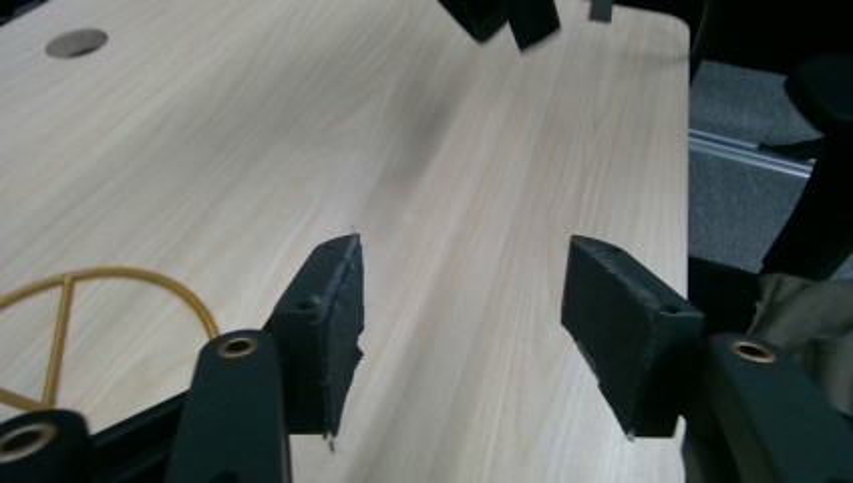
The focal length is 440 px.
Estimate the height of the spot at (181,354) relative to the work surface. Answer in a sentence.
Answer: Relative to the work surface, the height of the spot at (181,354) is 0.0 cm.
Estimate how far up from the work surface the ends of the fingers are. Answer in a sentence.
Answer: The fingertips are 11.7 cm off the work surface.
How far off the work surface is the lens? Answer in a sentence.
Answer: The camera is 21.3 cm above the work surface.
